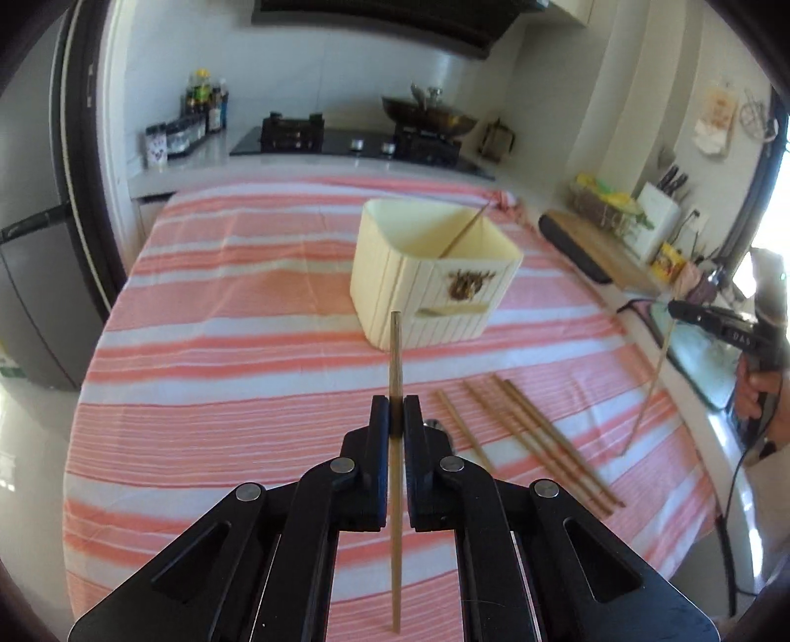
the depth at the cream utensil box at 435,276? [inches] 11 inches.
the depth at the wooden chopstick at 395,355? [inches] 6 inches.
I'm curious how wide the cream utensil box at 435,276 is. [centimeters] 18 centimeters.
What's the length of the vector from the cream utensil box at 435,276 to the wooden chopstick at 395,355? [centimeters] 15 centimeters.
